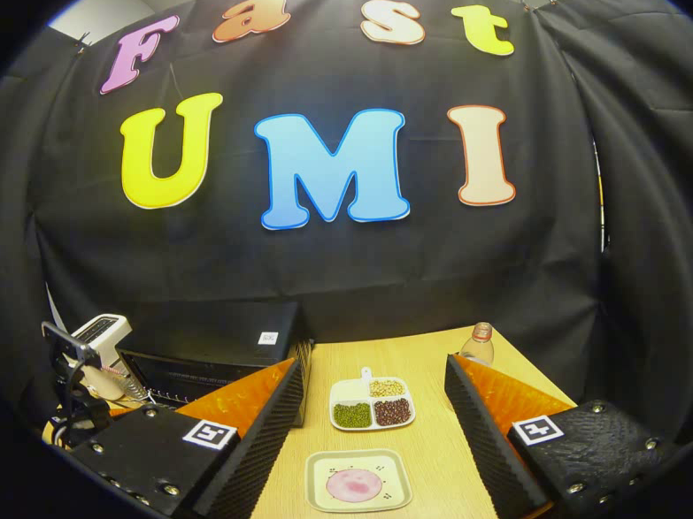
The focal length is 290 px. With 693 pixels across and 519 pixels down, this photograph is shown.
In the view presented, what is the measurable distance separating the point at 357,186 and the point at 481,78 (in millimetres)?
551

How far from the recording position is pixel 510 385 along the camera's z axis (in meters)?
0.092

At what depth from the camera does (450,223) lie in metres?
0.681

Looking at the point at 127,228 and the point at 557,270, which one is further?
the point at 557,270

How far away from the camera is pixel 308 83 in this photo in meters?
0.576

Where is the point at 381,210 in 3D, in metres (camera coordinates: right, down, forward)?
(0.080, -0.129, 0.653)

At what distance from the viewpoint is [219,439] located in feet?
0.190

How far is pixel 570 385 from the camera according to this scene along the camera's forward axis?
0.767 metres

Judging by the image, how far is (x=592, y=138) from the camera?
638mm

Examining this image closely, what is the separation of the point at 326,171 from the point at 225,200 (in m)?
0.254

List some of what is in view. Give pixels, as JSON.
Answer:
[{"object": "oven", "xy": [216, 335]}]

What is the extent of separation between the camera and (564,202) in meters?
0.689

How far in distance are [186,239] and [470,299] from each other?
2.529 ft

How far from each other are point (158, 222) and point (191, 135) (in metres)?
0.255

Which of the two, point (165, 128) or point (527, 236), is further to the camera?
point (527, 236)

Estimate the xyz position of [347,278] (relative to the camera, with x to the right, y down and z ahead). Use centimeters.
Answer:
(0.2, 5.4, 68.7)

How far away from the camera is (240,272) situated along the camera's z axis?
0.669 meters
